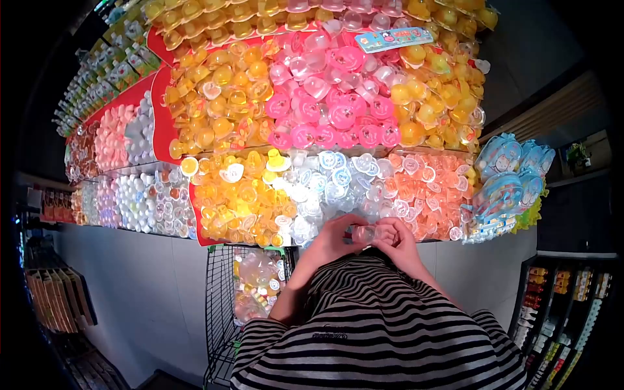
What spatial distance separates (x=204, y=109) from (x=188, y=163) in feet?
0.519

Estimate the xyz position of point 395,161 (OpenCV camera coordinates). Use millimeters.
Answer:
(217, -122, 531)

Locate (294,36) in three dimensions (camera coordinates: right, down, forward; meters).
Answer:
(-0.053, -0.359, 0.317)

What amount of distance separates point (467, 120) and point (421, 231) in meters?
0.377

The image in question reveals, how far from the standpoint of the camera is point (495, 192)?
0.415 meters

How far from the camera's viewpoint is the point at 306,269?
0.404 m

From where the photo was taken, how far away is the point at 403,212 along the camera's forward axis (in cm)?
54.5

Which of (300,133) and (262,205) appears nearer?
(300,133)

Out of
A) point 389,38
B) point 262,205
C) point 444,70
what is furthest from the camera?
point 262,205

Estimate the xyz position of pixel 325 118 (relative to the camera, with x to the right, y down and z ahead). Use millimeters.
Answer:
(13, -193, 425)

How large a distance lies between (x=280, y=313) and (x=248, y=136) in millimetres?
412

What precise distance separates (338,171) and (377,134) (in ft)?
0.440

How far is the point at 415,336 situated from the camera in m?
0.183

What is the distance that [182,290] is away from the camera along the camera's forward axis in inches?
60.21

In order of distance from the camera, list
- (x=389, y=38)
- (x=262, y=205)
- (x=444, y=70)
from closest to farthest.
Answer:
1. (x=389, y=38)
2. (x=444, y=70)
3. (x=262, y=205)

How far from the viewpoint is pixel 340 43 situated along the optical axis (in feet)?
1.177

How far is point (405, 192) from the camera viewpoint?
21.48 inches

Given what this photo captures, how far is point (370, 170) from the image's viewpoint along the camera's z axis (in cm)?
50.2

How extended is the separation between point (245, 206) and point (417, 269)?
465mm

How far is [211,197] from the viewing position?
0.539 metres

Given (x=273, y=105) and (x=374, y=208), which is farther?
(x=374, y=208)

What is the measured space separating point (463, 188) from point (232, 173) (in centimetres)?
69.7
